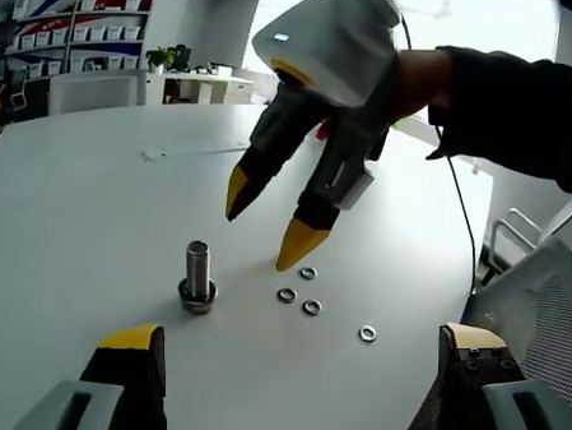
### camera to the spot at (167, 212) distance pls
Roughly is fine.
About 0.35 metres.

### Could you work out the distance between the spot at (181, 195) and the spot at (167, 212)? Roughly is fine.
About 0.06 metres.

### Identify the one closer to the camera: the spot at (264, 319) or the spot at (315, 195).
The spot at (315, 195).

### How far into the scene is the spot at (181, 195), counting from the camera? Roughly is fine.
About 0.40 metres.

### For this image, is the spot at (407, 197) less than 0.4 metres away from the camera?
No.

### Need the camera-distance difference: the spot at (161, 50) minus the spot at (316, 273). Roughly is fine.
About 2.04 metres.

